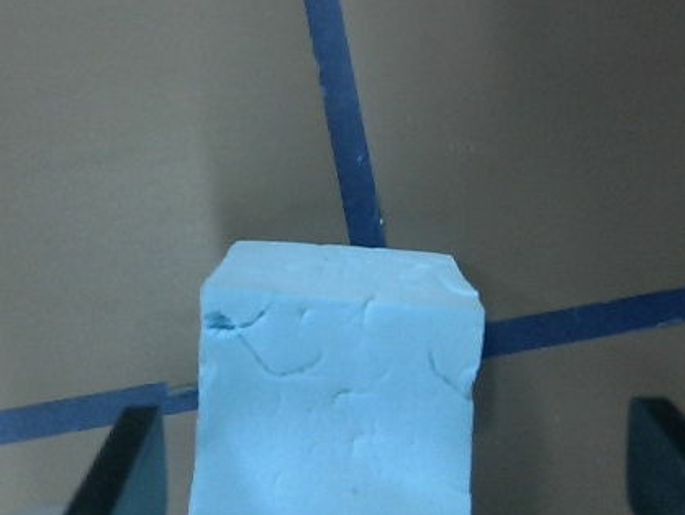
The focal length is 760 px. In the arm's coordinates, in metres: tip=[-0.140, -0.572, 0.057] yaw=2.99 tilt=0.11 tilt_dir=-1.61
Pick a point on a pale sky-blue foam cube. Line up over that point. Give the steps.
Pale sky-blue foam cube: pixel (338, 399)
Where the gripper would land: (391, 418)
Offset right in the image ≈ -0.011 m
Offset up in the image ≈ 0.006 m
Image right, in the arm's axes = (cos(yaw), sin(yaw)) = (cos(2.99), sin(2.99)) = (-0.989, 0.151)
Image up, in the arm's axes = (-sin(yaw), cos(yaw)) = (-0.151, -0.989)
Move = offset right × image right + offset up × image up = -0.011 × (-0.989, 0.151) + 0.006 × (-0.151, -0.989) = (0.010, -0.008) m
New position = tip + move = (-0.140, -0.572) + (0.010, -0.008) = (-0.130, -0.580) m
Length of the move = √(0.010² + (-0.008)²) = 0.013 m
Lined up already (within 0.02 m)? 0.013 < 0.02, so yes
